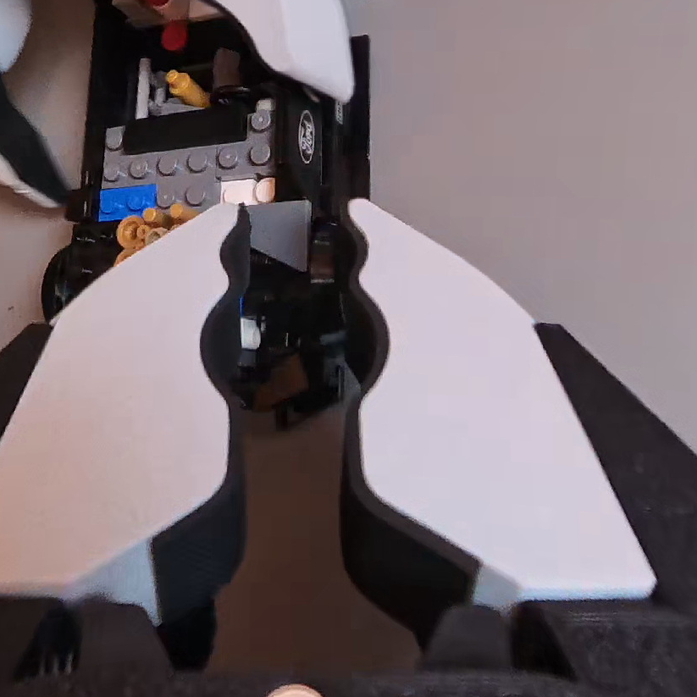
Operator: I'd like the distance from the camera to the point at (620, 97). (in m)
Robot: 0.149 metres
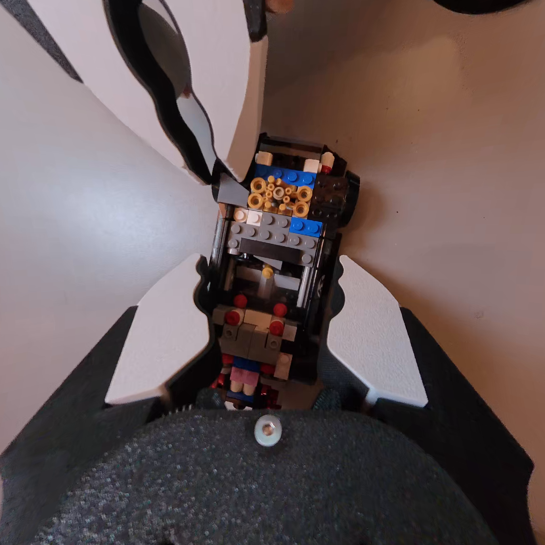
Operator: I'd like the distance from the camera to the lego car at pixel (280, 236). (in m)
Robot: 0.120 metres
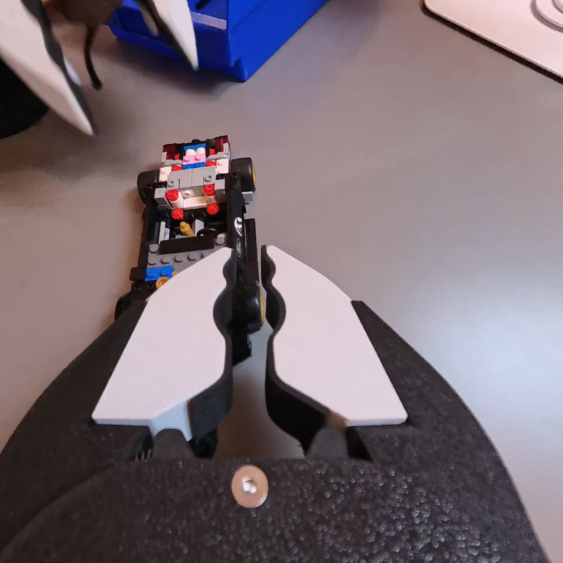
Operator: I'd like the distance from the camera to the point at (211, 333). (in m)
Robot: 0.083 metres
